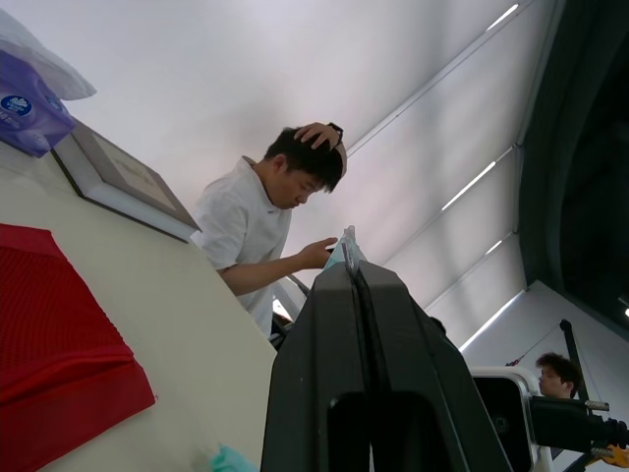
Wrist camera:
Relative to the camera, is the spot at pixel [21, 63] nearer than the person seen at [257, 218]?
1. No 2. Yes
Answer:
2
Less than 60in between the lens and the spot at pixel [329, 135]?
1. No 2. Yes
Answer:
2
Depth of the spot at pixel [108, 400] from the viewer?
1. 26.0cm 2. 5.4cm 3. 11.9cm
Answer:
1
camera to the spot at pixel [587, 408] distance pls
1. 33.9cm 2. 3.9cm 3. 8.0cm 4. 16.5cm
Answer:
4
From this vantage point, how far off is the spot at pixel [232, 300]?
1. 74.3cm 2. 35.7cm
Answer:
1
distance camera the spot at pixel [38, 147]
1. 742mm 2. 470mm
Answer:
2
